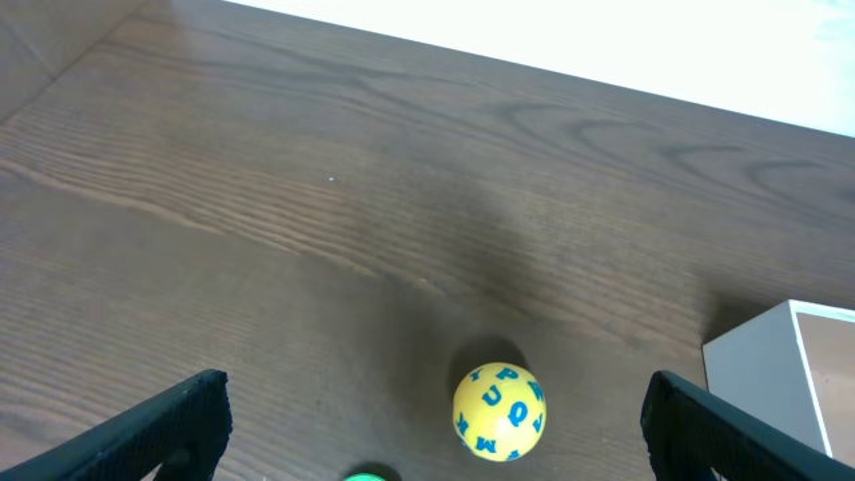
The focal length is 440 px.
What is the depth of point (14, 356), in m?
0.343
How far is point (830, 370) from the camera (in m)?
0.361
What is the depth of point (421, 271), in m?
0.401
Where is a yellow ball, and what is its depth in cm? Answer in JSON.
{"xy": [500, 401], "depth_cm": 28.1}
